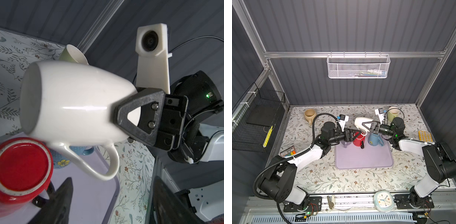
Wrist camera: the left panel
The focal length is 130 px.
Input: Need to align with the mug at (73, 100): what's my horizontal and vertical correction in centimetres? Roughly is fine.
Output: left 3 centimetres and up 5 centimetres
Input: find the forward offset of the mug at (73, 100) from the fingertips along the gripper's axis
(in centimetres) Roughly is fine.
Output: 2 centimetres
